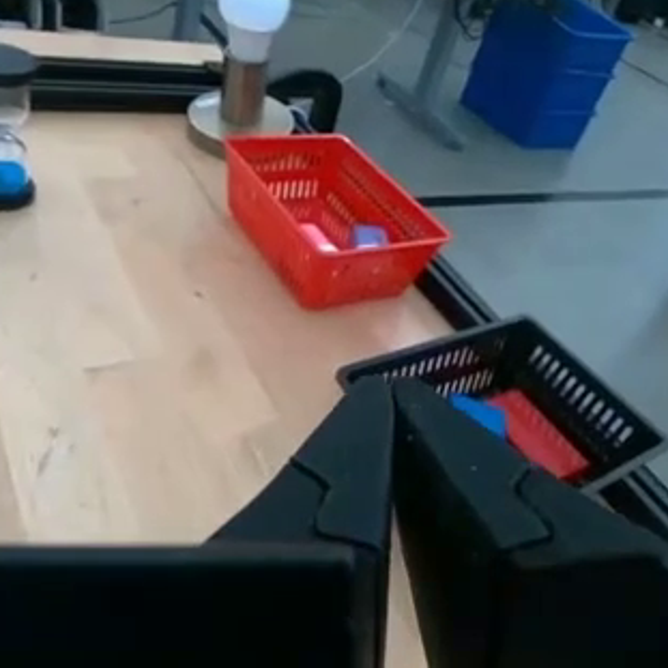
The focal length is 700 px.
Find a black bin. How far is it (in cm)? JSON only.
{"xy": [499, 357], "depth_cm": 43.4}
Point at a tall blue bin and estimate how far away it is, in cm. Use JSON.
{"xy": [553, 48], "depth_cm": 296.6}
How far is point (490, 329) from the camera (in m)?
0.415
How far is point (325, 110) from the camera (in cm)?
73.0
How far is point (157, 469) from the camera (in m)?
0.340
